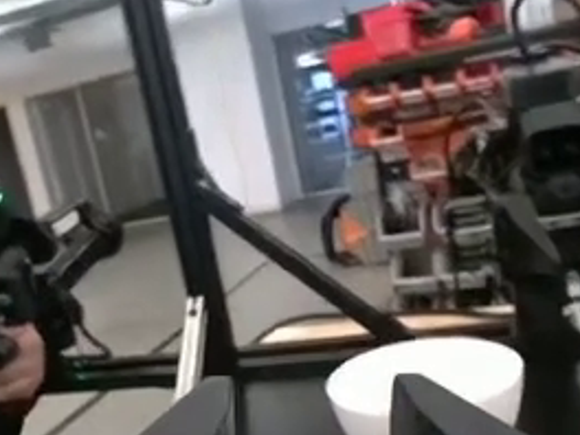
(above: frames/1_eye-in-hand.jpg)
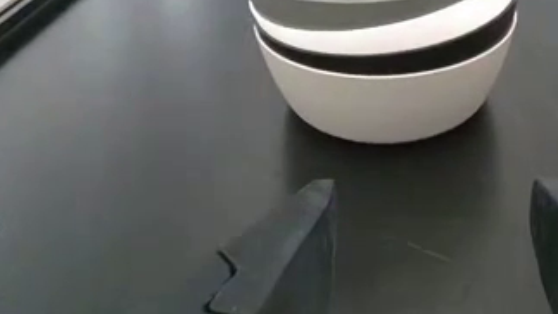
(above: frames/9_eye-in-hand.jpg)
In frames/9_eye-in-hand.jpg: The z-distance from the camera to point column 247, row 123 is 0.37 meters.
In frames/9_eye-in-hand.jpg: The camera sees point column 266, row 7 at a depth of 0.29 meters.
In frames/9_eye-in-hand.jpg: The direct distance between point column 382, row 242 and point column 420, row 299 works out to 0.04 meters.
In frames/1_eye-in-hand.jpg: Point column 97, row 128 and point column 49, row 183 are 0.54 meters apart.
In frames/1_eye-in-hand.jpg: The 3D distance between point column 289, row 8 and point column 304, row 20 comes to 0.15 meters.
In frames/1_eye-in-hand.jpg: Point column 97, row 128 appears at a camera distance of 5.16 meters.
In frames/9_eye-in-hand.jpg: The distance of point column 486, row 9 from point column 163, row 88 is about 0.24 meters.
